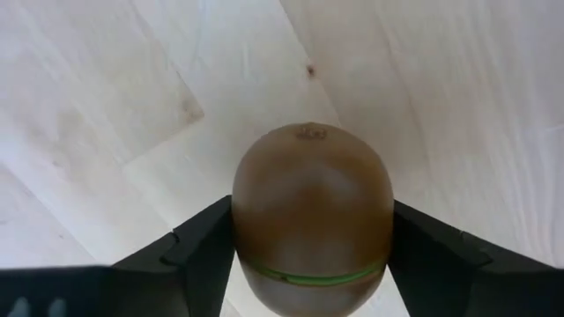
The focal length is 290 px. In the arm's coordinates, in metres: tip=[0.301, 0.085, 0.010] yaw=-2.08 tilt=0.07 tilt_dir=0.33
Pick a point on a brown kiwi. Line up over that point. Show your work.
Brown kiwi: pixel (310, 224)
Spot straight below the gripper: (310, 211)
Gap right in the image ≈ -0.001 m
Gap up in the image ≈ 0.010 m (as if seen from straight overhead; perspective puts the point's pixel below the landing spot)
Image right, in the arm's axes = (cos(yaw), sin(yaw)) = (cos(-2.08), sin(-2.08)) = (-0.487, -0.873)
Image up, in the arm's axes = (-sin(yaw), cos(yaw)) = (0.873, -0.487)
Move = gap right × image right + gap up × image up = -0.001 × (-0.487, -0.873) + 0.010 × (0.873, -0.487) = (0.009, -0.004) m
New position = tip + move = (0.301, 0.085) + (0.009, -0.004) = (0.310, 0.081) m
Length of the move = √(0.009² + (-0.004)²) = 0.010 m
Lined up before the move (within 0.02 m)? 0.010 < 0.02, so yes
